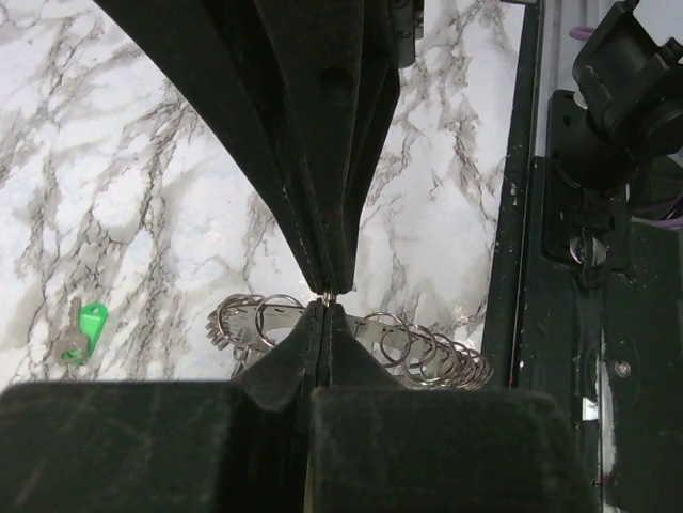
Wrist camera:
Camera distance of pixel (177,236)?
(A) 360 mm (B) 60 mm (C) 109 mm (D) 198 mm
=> (A)
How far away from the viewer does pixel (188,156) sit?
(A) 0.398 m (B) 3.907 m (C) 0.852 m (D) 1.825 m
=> (A)
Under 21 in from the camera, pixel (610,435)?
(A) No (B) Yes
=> (B)
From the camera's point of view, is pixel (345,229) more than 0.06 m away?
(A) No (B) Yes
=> (B)
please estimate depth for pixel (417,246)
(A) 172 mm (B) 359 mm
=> (B)
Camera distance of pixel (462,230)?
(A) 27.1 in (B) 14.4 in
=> (B)
